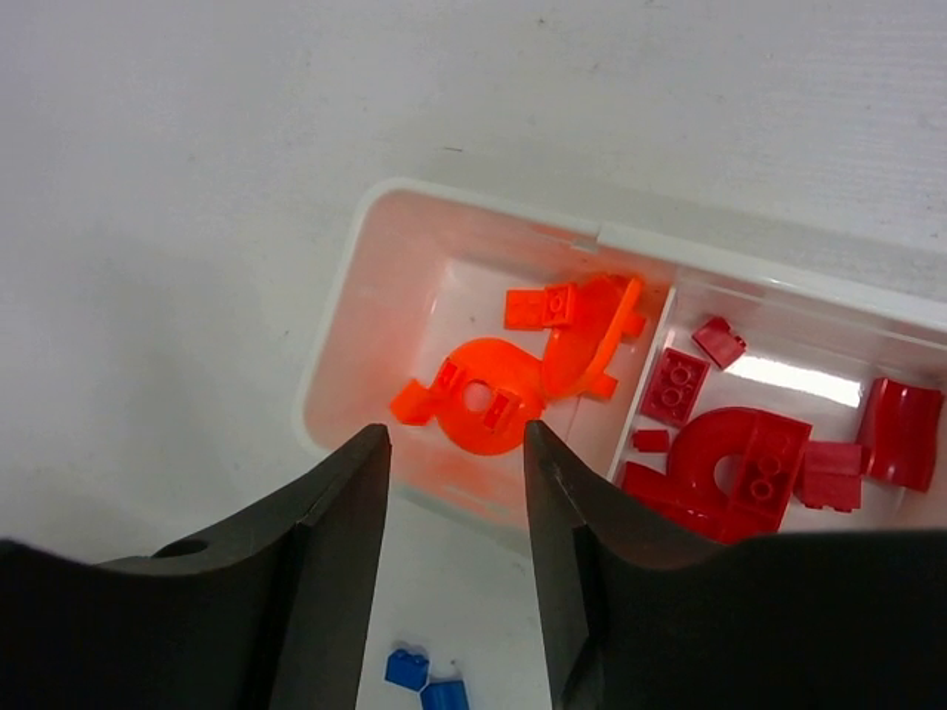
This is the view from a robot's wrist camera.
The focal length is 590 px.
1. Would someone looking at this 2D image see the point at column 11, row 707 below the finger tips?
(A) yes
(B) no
(A) yes
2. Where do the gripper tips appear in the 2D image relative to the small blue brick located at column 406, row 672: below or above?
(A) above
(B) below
(A) above
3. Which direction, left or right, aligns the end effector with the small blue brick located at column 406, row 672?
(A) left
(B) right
(A) left
